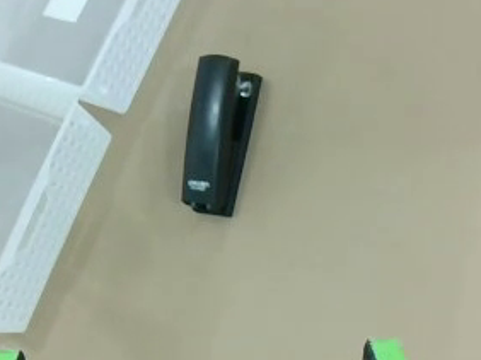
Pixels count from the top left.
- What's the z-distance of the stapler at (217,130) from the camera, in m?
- It's roughly 0.447 meters from the lens.
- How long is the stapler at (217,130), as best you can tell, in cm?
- Probably 11.4 centimeters.
